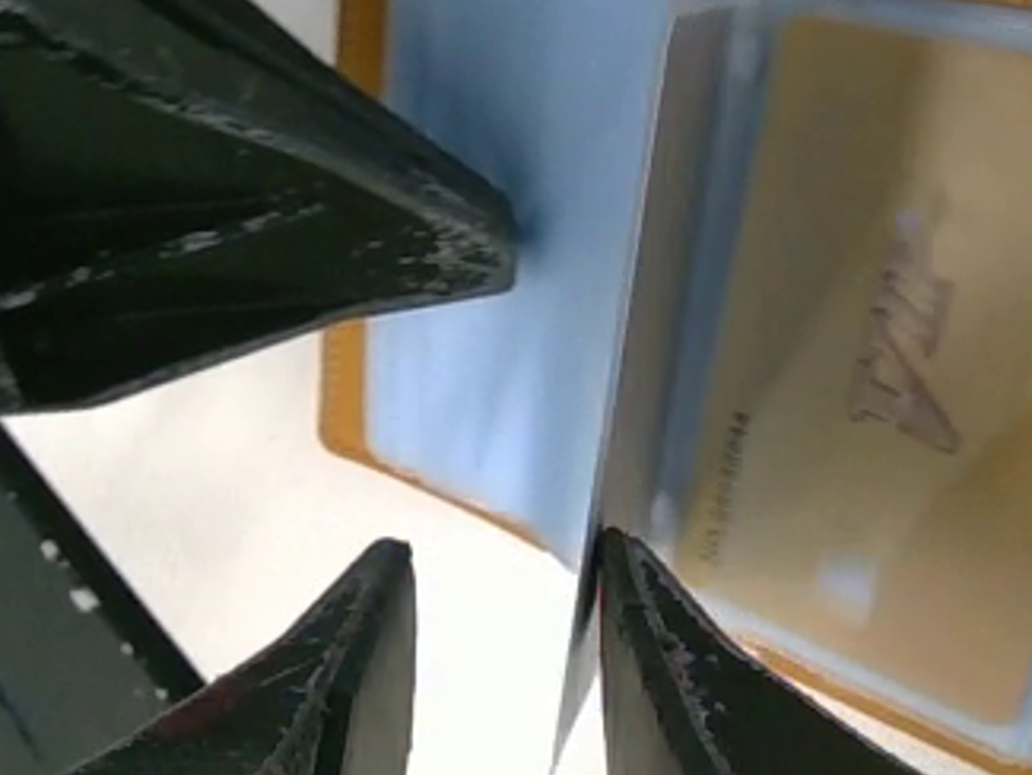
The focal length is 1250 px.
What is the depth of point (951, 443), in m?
0.16
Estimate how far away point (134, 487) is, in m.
0.31
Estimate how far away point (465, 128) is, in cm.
20.8
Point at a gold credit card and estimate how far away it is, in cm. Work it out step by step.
Location: (960, 201)
Endpoints: (876, 672), (998, 48)
Apparent span = sqrt((998 - 876)^2 + (672 - 48)^2) = 636 px
True span ≈ 8.6 cm
Distance from the camera = focal length * true span / apparent span = 1250 * 8.6 / 636 = 16.9 cm
